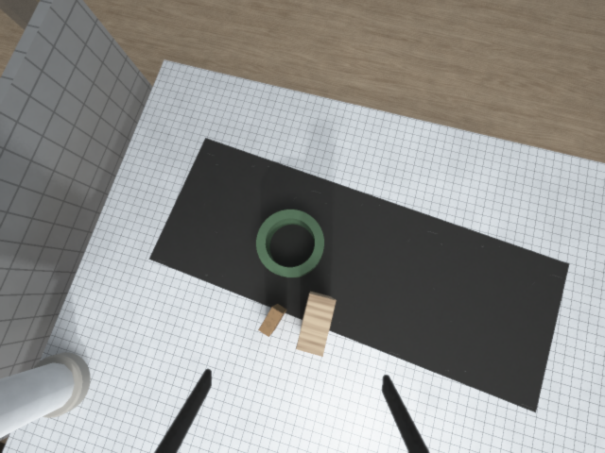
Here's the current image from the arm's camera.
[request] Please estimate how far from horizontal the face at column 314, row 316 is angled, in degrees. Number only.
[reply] 0
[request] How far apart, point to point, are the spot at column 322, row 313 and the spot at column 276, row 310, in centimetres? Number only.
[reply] 8.4
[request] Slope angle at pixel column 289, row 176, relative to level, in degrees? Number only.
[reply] 0
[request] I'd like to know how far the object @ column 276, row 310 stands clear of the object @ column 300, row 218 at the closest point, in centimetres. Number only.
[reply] 4.4
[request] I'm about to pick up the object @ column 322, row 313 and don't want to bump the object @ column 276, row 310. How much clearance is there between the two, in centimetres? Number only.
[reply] 2.9
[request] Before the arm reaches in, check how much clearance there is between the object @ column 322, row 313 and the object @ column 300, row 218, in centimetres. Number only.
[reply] 2.8
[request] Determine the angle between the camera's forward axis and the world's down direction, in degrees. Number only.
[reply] 11
